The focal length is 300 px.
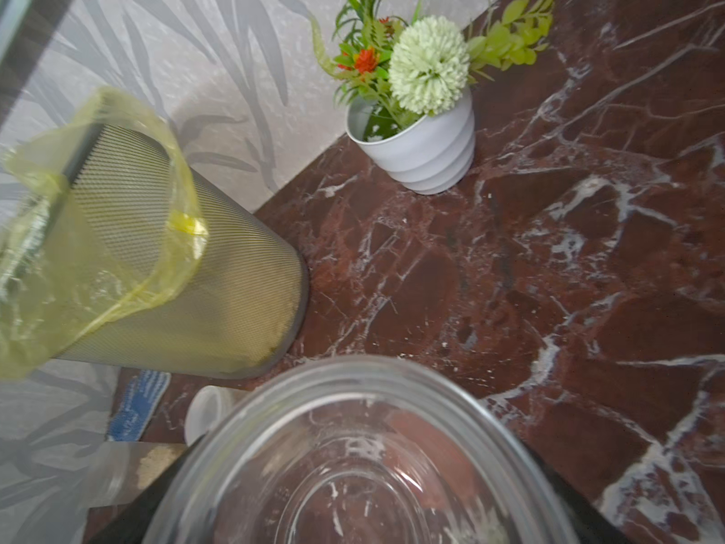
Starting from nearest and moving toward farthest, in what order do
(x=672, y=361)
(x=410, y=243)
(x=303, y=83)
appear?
(x=672, y=361) < (x=410, y=243) < (x=303, y=83)

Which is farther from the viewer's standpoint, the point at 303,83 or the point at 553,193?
the point at 303,83

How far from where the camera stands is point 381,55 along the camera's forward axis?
0.272m

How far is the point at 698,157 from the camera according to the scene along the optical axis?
0.828 ft

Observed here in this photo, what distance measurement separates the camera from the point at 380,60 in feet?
0.895

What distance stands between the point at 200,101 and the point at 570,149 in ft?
1.723

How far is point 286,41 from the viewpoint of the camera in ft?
1.509

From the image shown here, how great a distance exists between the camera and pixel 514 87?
37.6cm

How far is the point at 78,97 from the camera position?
0.449 m

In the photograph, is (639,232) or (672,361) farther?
(639,232)

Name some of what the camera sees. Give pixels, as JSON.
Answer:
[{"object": "empty clear jar", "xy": [353, 446]}]

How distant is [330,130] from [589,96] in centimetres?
39.3

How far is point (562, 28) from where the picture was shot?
36.9 cm

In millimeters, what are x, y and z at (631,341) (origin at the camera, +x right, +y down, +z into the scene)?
(200, 48, 233)

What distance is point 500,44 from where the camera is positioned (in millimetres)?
248

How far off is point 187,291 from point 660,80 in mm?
483

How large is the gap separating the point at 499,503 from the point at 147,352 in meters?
0.345

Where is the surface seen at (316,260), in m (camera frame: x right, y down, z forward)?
(-0.070, -0.016, 0.463)
